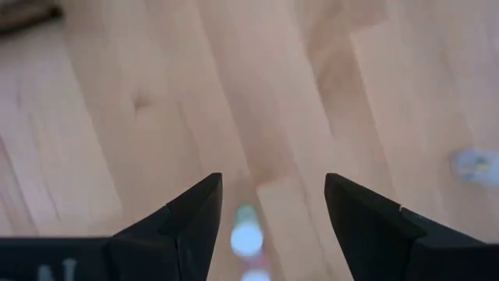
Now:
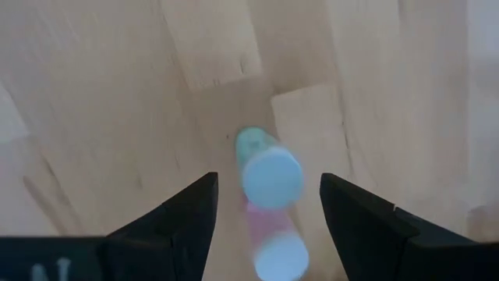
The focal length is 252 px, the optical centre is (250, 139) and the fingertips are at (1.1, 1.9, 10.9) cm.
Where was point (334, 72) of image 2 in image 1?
[294, 168]
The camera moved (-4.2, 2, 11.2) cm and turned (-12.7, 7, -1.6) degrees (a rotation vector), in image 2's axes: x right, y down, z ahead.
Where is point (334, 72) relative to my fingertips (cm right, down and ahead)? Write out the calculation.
Same point in image 1: (294, 168)
Lens distortion: small
With the camera's turn undone = (294, 168) rotated by (12.7, -7, 1.6) degrees = (263, 113)
Shift in x = 263 - 334 = -71 px
Pixels from centre = 263 - 250 = 13 px
Depth = (focal length * move right - pixels from centre * move ahead) / shift = (252 * (-4.2) - 13 * 11.2) / (-71) = (-1058.4 - 145.6) / (-71) = -1204 / (-71) = 17.0 cm
Right of the camera = (x - centre x) * depth / focal length = (334 - 250) * 17.0 / 252 = 5.7 cm
Down from the camera = (y - centre y) * depth / focal length = (72 - 139) * 17.0 / 252 = -4.5 cm
Offset = (right, down, depth) - fingertips = (5.7, -4.5, 17.0) - (1.1, 1.9, 10.9) = (4.6, -6.4, 6.1) cm
Between the fingers? no
